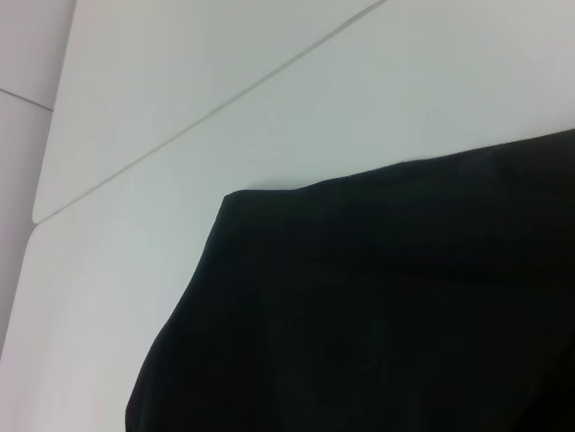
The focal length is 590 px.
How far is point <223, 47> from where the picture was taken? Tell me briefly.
Approximately 496 mm.
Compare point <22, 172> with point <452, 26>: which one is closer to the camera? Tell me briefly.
Point <452, 26> is nearer the lens.
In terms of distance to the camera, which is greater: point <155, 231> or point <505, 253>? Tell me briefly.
Point <155, 231>, I'd say.
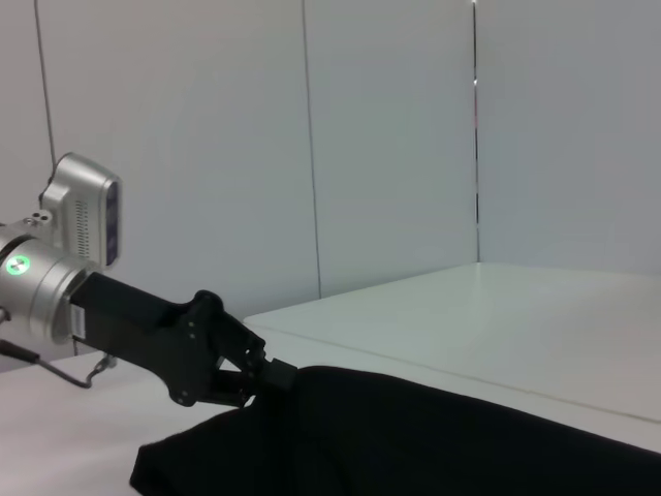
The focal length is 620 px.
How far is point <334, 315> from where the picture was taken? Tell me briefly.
Approximately 879 mm.
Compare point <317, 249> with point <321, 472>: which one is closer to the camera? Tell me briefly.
Point <321, 472> is nearer the lens.
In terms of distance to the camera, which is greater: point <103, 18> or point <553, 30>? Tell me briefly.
Point <553, 30>, I'd say.
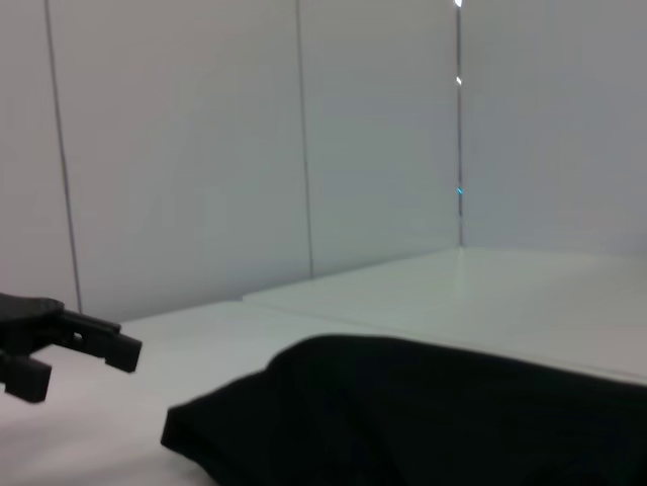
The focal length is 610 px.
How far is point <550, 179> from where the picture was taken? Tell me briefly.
Approximately 1127 mm.
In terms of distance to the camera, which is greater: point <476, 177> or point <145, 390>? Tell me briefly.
Point <476, 177>, I'd say.
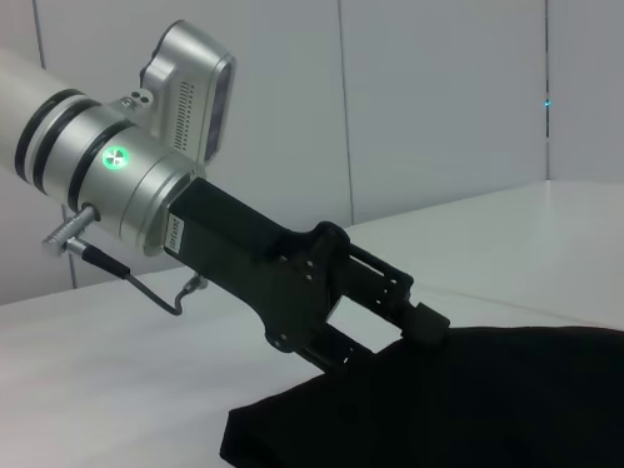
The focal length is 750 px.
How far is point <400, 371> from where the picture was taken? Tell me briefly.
Approximately 397 mm.
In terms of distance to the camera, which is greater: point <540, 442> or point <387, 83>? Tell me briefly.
Point <387, 83>, I'd say.
